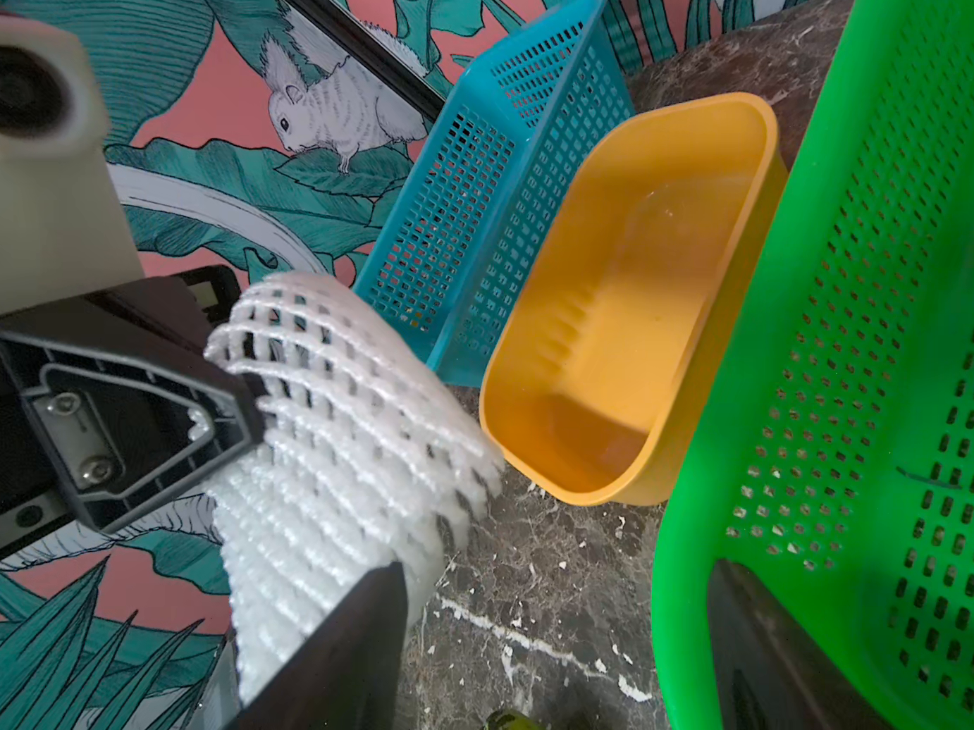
1. If we only count the gripper's forward direction, how far is the green basket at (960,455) from the fingertips? [centimeters] Leave out the unit.
9.1
2. What is the distance between the camera and the orange tub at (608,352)? [centimeters] Leave out the unit.
35.8
3. Should the TCP slide left or right to align with the green basket?
right
